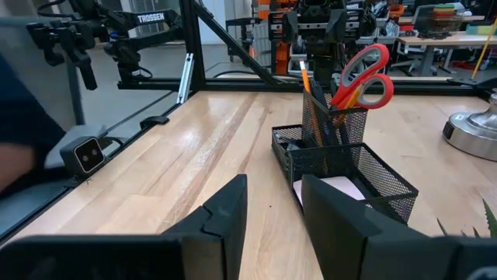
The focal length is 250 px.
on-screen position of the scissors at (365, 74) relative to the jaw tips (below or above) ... above
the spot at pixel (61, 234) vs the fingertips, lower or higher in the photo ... lower
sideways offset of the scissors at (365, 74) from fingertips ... 121 millimeters to the right
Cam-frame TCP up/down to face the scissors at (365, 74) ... up
